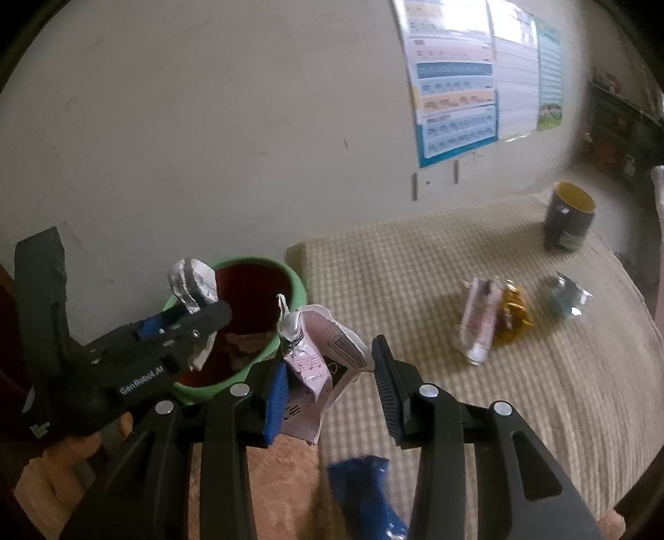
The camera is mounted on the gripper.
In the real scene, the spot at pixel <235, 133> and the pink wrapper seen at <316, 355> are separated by 0.428 m, point to point.
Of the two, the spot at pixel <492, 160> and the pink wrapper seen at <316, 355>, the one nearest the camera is the pink wrapper seen at <316, 355>.
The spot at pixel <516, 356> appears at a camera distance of 0.220 m.
